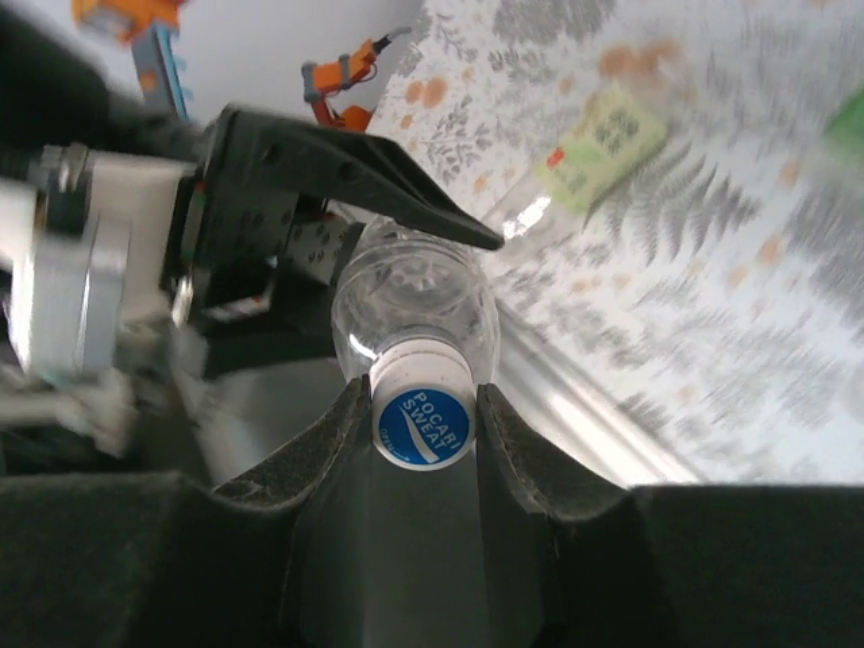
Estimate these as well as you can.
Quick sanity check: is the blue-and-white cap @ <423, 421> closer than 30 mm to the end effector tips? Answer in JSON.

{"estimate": true}

